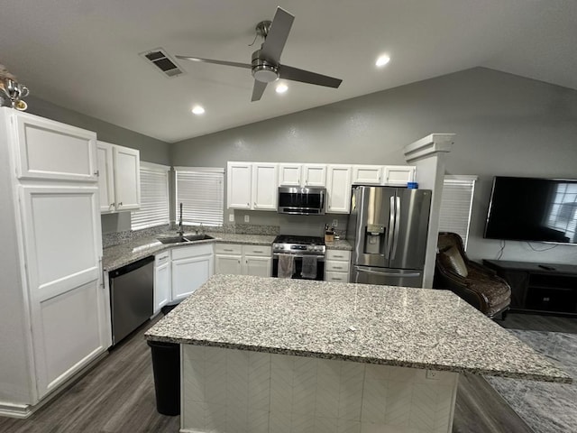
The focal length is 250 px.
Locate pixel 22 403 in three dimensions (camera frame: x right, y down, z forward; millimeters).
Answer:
(-1885, 1324, 1771)

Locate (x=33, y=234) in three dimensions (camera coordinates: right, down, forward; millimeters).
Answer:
(-1711, 118, 1682)

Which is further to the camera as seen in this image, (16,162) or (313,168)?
(313,168)

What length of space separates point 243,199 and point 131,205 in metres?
1.52

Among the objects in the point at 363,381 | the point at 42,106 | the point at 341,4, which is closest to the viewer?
the point at 363,381

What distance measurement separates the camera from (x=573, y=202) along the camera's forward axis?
3609 millimetres

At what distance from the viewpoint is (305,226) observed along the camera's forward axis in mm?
4230

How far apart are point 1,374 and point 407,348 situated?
2.68 meters

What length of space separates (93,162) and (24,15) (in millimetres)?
981

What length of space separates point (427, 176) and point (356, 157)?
1132mm

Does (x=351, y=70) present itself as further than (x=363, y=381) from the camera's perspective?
Yes

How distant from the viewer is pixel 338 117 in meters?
4.03

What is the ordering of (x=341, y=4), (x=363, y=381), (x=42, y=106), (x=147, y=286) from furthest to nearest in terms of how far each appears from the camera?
(x=147, y=286), (x=42, y=106), (x=341, y=4), (x=363, y=381)

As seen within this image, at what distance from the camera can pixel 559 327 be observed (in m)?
3.31

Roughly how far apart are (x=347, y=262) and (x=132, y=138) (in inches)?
136

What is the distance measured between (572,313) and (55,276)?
6107mm

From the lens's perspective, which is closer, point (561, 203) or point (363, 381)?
point (363, 381)

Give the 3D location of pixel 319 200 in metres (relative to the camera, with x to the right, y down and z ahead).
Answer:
(0.46, -0.23, 3.69)

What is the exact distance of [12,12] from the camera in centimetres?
146

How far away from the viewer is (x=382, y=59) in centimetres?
291

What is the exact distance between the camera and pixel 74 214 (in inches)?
77.4

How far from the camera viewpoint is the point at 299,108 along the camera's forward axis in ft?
13.0

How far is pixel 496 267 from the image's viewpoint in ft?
12.1
